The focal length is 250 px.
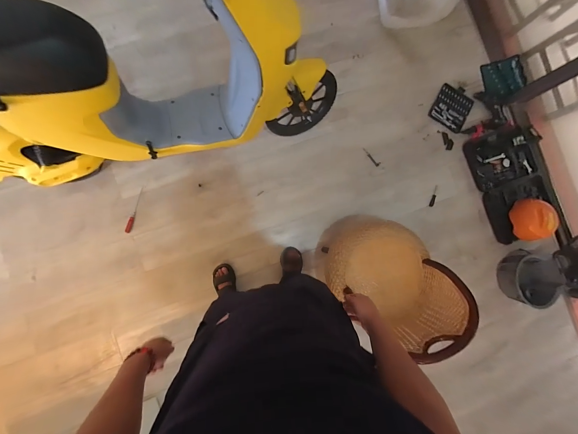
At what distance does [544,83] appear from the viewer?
1418 millimetres

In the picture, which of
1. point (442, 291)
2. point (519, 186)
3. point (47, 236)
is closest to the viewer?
point (442, 291)

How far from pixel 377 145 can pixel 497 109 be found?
82.0 centimetres

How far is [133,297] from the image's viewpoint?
127.3 centimetres

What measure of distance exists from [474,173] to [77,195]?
224.2cm

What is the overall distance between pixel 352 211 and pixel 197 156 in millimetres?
938

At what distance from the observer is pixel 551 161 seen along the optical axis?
67.65 inches

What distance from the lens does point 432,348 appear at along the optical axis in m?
0.88

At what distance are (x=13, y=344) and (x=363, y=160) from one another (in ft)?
6.60

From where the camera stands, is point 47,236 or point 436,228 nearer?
point 47,236

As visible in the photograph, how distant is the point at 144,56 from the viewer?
138.2cm

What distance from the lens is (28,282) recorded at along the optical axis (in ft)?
3.88

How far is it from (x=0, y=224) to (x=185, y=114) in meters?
1.02

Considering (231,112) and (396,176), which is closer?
(231,112)

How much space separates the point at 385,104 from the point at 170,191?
4.285ft

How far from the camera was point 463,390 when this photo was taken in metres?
1.62

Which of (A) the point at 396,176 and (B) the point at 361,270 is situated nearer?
(B) the point at 361,270

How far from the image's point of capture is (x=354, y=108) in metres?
1.48

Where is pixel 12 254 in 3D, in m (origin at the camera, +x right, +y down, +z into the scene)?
(-1.303, 0.177, 1.190)

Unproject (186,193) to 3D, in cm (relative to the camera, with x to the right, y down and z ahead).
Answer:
(-53.7, -12.5, 132.3)

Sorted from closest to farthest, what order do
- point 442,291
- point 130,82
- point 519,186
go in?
point 442,291
point 130,82
point 519,186

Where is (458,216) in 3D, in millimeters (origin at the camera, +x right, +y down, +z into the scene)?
(1041, -1, 1552)

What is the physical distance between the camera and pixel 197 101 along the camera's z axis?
1.13 meters
